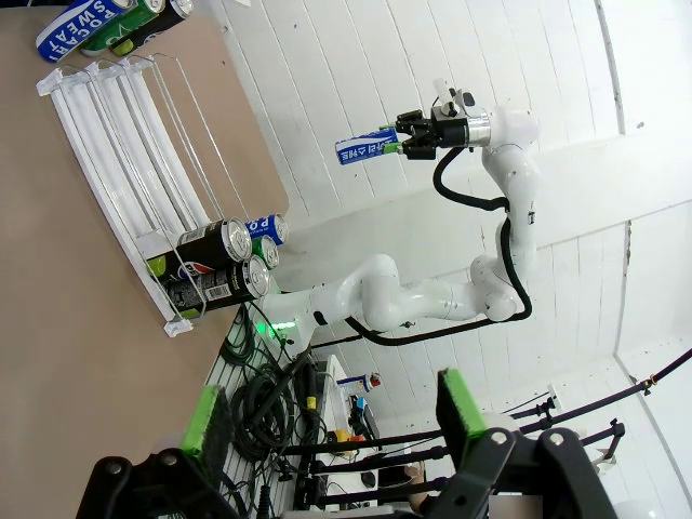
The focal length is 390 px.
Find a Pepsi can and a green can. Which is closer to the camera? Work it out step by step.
Pepsi can: at (208, 248), depth: about 43.9 cm
Green can: at (265, 249), depth: about 54.2 cm
Depths: 43.9 < 54.2
Closer: Pepsi can
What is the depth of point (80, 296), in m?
0.359
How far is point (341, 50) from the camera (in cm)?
173.0
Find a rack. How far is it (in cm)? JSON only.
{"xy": [106, 102], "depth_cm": 44.0}
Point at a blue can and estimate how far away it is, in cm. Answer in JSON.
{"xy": [84, 16], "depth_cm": 30.5}
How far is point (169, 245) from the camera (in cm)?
46.0
